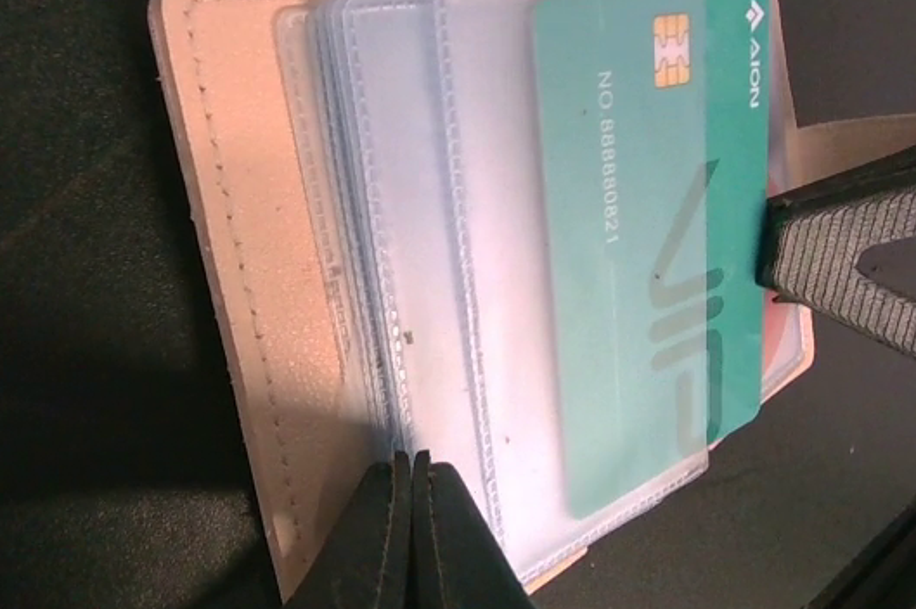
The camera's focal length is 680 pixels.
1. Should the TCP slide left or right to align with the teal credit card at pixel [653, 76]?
right
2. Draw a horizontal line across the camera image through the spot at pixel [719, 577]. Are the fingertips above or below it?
above
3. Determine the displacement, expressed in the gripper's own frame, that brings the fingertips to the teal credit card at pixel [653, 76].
1.5 inches right, 2.0 inches up, 1.6 inches forward
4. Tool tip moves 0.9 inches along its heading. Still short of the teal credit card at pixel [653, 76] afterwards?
yes
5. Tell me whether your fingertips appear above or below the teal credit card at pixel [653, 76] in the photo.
below
